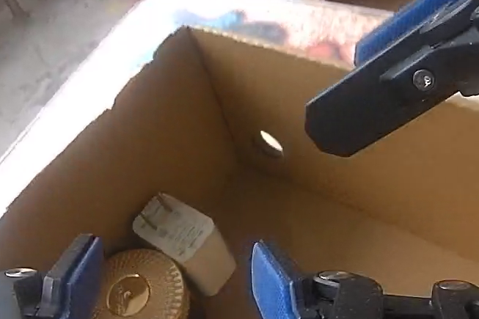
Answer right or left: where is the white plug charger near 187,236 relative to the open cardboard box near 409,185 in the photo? Left.
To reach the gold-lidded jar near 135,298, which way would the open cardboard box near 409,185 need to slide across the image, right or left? Left.
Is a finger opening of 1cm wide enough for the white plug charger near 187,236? No.
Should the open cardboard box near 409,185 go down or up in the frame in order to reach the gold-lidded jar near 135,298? Down.
